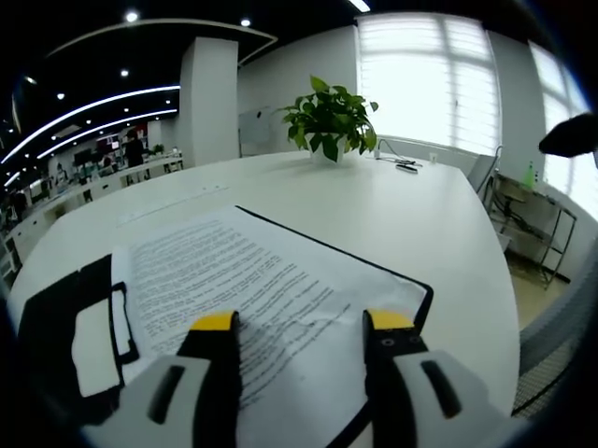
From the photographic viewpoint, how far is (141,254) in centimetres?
17.4

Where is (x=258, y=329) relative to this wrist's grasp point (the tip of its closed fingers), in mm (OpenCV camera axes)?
(-30, 7, -8)

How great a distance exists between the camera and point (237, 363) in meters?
0.08

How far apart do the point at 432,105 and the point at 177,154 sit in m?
5.35

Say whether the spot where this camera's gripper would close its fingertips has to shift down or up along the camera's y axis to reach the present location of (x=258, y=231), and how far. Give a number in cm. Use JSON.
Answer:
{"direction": "up", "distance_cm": 4.9}

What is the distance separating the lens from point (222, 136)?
2.50 m

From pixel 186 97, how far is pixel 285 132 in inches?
64.71

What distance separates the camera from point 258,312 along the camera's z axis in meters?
0.12

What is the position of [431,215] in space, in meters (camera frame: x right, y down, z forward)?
(0.234, -0.016, 0.300)

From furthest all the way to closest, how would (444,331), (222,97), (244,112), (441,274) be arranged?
1. (244,112)
2. (222,97)
3. (441,274)
4. (444,331)

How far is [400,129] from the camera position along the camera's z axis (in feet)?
6.10

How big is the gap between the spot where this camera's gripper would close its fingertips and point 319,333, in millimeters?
15

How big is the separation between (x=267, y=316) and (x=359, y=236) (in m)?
0.16

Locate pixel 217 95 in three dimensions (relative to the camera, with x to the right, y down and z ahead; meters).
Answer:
(-1.189, -1.816, 2.166)

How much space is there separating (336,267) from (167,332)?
144 mm

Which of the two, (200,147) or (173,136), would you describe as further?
(173,136)

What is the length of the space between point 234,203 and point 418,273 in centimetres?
31.8

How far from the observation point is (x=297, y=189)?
0.42 meters

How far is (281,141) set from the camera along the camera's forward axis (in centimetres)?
291.3

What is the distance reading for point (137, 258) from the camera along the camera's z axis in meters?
0.17

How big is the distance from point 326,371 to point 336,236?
0.557 ft

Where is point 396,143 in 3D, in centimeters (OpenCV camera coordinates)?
(108.2, -91.7, 191.6)

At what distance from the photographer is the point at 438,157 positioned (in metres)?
1.65

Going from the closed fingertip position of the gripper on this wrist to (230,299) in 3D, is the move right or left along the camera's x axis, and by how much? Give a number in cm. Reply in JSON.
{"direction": "left", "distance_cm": 5.6}

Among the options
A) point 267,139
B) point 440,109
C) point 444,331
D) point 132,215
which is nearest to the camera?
point 444,331

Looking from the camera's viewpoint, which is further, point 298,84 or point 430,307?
point 298,84

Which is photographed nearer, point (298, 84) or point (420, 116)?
point (420, 116)
